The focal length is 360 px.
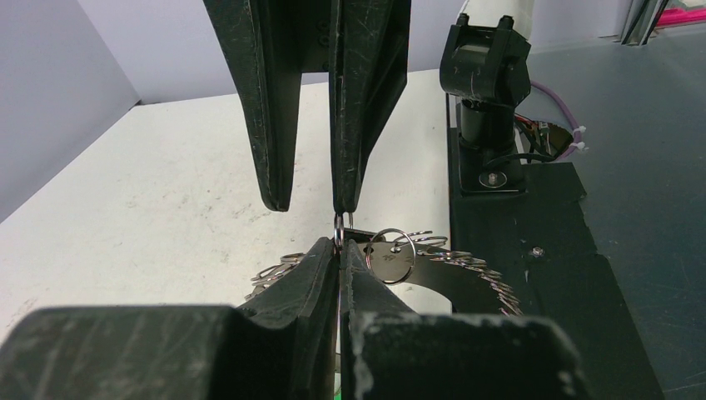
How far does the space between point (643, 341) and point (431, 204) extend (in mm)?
220

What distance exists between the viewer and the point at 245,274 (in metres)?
0.396

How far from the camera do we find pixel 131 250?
1.520ft

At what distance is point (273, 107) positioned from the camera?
0.424ft

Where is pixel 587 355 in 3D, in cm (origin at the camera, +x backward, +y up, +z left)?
(-26.8, -11.3, -17.8)

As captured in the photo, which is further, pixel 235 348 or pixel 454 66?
pixel 454 66

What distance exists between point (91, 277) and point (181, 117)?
39.6 cm

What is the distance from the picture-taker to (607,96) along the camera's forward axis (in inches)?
19.58

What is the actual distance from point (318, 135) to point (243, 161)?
0.124 m

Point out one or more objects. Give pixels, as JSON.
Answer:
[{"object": "keyring", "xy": [466, 259]}]

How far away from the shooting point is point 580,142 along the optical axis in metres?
0.438

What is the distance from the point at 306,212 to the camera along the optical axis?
0.448 metres

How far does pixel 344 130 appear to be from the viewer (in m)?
0.128

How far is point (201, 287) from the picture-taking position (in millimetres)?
395

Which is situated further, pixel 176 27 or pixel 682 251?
pixel 176 27

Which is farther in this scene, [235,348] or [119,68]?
[119,68]

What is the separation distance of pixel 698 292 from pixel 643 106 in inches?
11.35

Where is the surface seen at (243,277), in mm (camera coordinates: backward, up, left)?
(-392, -80, 117)
